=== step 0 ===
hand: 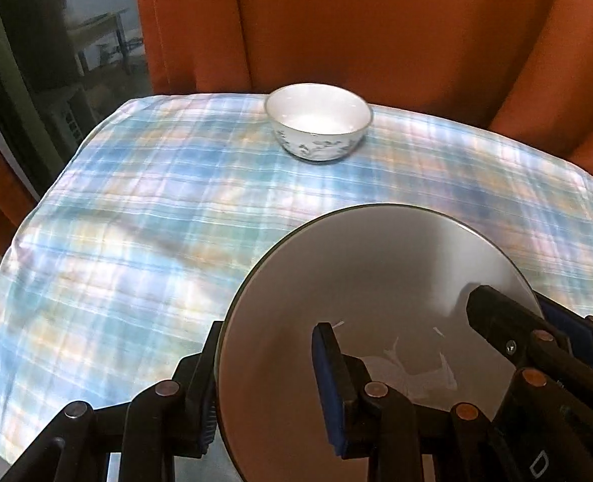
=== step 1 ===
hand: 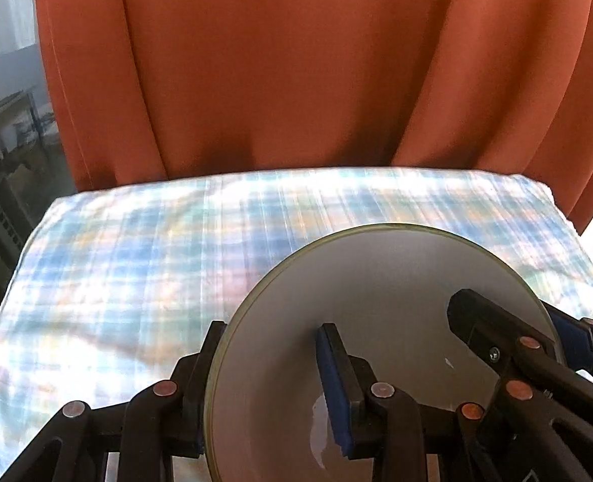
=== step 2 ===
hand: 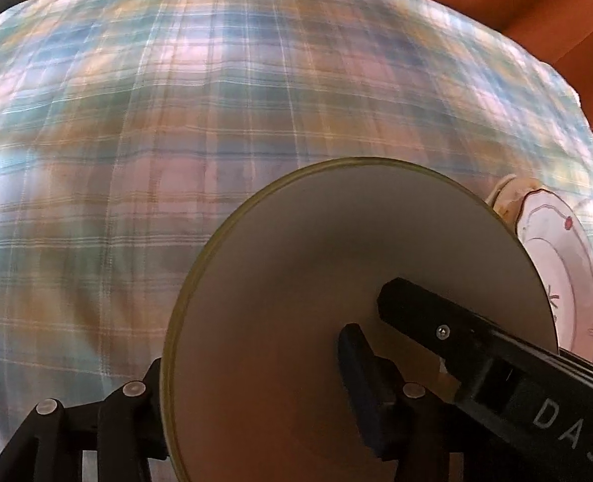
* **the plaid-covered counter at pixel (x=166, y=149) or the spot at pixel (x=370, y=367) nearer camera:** The spot at pixel (x=370, y=367)
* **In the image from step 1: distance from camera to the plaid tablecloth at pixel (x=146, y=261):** 37.9 cm
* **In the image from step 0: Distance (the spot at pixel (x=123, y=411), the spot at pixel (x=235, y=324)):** 4.4 cm
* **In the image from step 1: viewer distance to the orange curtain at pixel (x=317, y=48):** 38.5 cm
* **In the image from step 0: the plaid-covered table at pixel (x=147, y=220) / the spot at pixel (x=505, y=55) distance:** 56.1 cm
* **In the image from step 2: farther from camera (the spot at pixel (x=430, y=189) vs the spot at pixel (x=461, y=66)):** The spot at pixel (x=461, y=66)
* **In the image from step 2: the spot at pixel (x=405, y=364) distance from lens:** 11.7 cm
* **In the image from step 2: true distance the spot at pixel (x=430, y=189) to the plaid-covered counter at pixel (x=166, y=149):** 15.8 cm
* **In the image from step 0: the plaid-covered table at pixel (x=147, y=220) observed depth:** 31.2 cm
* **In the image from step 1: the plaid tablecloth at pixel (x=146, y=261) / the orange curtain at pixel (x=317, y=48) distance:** 38.3 cm
